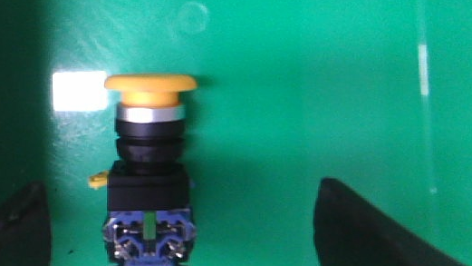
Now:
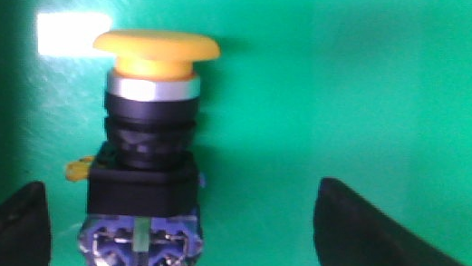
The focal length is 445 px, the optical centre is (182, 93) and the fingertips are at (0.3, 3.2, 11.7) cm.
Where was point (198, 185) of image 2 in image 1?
[190, 186]
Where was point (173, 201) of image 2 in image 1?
[171, 198]
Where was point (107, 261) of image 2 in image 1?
[124, 248]
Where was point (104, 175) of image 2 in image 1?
[118, 181]
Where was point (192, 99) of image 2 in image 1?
[180, 120]
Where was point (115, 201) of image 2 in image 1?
[128, 199]
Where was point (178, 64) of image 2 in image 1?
[168, 94]
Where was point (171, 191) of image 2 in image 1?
[170, 190]
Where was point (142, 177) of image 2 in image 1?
[147, 180]
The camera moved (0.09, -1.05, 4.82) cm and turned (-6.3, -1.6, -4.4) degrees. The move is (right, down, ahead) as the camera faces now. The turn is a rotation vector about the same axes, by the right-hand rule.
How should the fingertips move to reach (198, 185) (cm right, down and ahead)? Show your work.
Same point in image 1: (190, 186)
Lens distortion: small
With the camera's turn undone = (190, 186) rotated by (6.3, 1.6, 4.4) degrees = (197, 137)
Disparity in y = 137 − 185 = -48 px
Pixels from centre = 137 − 93 = 44 px
Depth = (focal length × move down − pixels from centre × move ahead) / disparity = (445 × (-1.05) − 44 × 4.82) / (-48) = (-467.25 − 212.08) / (-48) = -679.33 / (-48) = 14.2 cm
Right of the camera = (x − centre x) × depth / focal length = (198 − 182) × 14.2 / 445 = 0.5 cm
Down from the camera = (y − centre y) × depth / focal length = (185 − 93) × 14.2 / 445 = 2.9 cm
Offset = (right, down, depth) − fingertips = (0.5, 2.9, 14.2) − (0.3, 3.2, 11.7) = (0.2, -0.3, 2.5) cm
Would closing now pinch that exact spot? no
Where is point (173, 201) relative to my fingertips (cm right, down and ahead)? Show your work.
Same point in image 1: (171, 198)
Lens distortion: small
With the camera's turn undone = (171, 198) rotated by (6.3, 1.6, 4.4) degrees = (178, 147)
Disparity in y = 147 − 201 = -54 px
Pixels from centre = 147 − 93 = 54 px
Depth = (focal length × move down − pixels from centre × move ahead) / disparity = (445 × (-1.05) − 54 × 4.82) / (-54) = (-467.25 − 260.28) / (-54) = -727.53 / (-54) = 13.5 cm
Right of the camera = (x − centre x) × depth / focal length = (173 − 182) × 13.5 / 445 = -0.3 cm
Down from the camera = (y − centre y) × depth / focal length = (201 − 93) × 13.5 / 445 = 3.3 cm
Offset = (right, down, depth) − fingertips = (-0.3, 3.3, 13.5) − (0.3, 3.2, 11.7) = (-0.6, 0.1, 1.8) cm
Would closing now pinch that exact spot? no
